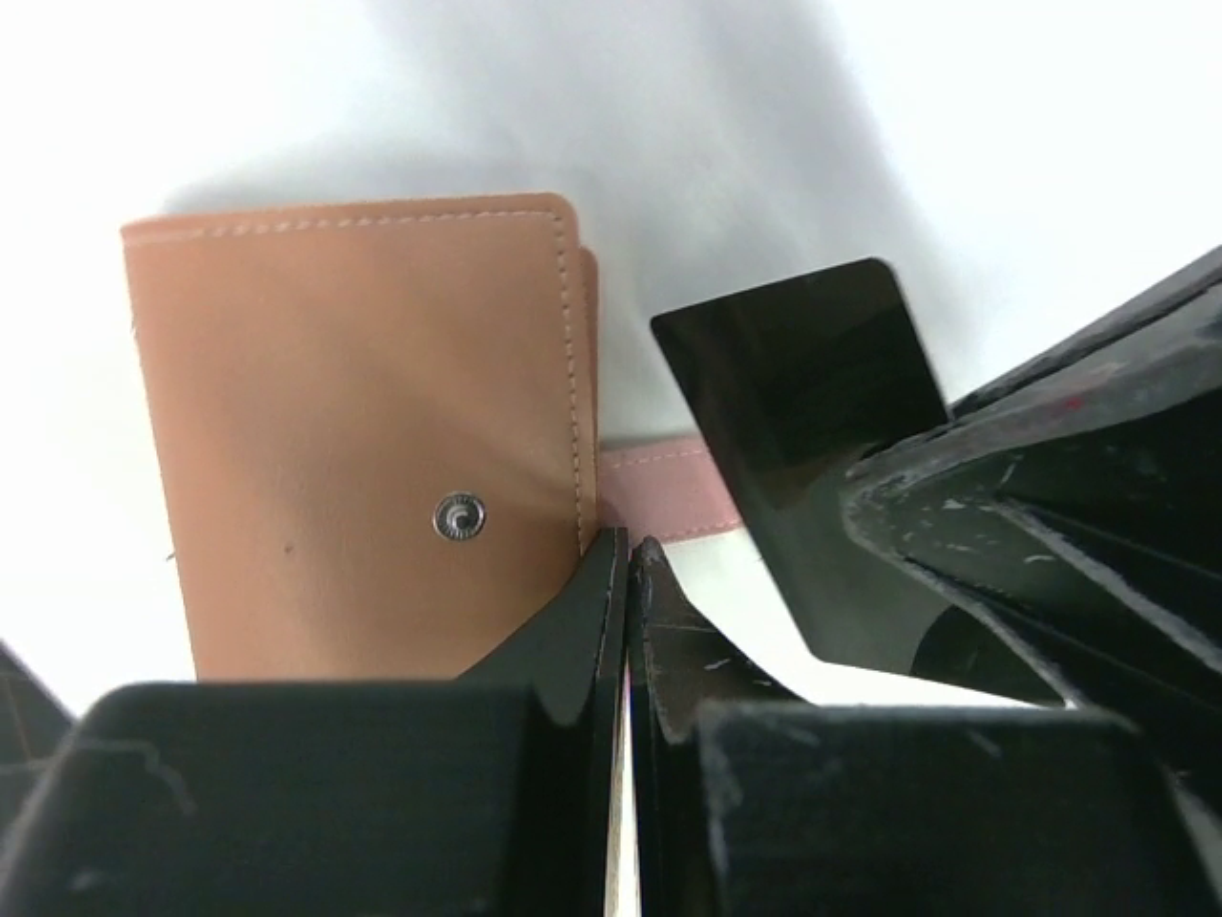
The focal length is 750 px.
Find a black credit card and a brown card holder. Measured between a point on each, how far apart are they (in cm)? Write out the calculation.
Black credit card: at (804, 373), depth ≈ 13.7 cm
Brown card holder: at (358, 363), depth ≈ 11.8 cm
Gap in the image plane ≈ 7.6 cm
Depth gap = 13.7 − 11.8 = 1.9 cm
Total distance = √(gap in the image plane² + depth gap²) = √(7.6² + 1.9²) = 7.8 cm
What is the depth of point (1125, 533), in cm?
8.3
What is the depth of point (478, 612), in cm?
13.0
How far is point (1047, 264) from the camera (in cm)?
15.3
